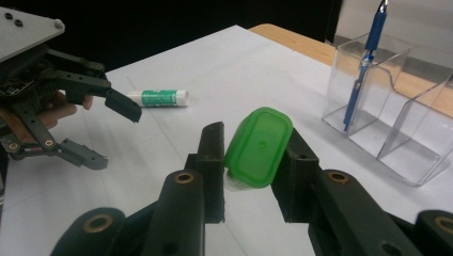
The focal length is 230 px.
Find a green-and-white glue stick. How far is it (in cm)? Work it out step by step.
Position in the image: (160, 97)
Edges: (158, 90), (158, 107)
Span in the image = 107 - 90 = 17 px
True span ≈ 2.6 cm
Depth = focal length × true span / span in the image = 230 × 2.6 / 17 = 35.2 cm
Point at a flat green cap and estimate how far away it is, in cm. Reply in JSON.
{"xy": [259, 146], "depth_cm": 7.9}
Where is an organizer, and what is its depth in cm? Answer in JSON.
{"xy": [406, 132], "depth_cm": 20.8}
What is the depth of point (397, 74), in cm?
24.7
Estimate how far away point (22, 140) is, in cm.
20.3
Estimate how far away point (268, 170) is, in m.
0.08
